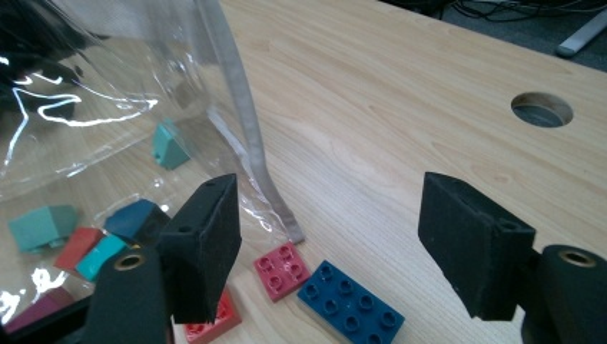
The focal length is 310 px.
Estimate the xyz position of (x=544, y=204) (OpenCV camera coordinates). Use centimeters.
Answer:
(18.2, 2.4, 23.3)

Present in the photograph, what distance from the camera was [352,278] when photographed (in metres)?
0.207

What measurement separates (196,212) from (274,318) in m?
0.159

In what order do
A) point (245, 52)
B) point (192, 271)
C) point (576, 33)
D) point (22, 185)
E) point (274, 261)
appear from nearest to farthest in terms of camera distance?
point (192, 271), point (274, 261), point (22, 185), point (245, 52), point (576, 33)

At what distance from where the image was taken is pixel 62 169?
1.064ft

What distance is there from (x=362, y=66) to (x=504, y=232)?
0.326 meters

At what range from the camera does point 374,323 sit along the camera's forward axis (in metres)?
0.190

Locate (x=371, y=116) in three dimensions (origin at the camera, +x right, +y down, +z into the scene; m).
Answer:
(0.069, -0.055, 0.311)

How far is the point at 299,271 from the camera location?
8.37 inches

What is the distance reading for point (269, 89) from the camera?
360 mm

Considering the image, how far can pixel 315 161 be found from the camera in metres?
0.286

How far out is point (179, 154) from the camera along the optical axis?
0.974 feet

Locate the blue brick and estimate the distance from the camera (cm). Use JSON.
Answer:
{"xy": [350, 303], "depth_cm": 19.9}

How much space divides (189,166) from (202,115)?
0.072 meters

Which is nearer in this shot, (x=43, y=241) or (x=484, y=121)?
(x=43, y=241)

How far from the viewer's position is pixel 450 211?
8.5 cm

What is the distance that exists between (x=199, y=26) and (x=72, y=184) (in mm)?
273
